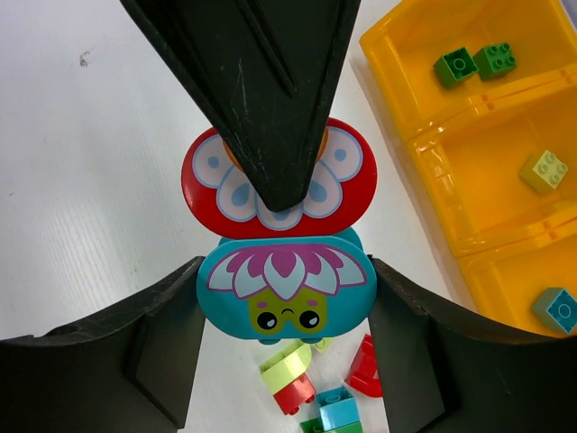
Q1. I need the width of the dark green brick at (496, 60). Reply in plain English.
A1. Close to 3.8 centimetres.

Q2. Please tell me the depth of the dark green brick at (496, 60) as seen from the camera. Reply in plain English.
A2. 37.8 centimetres.

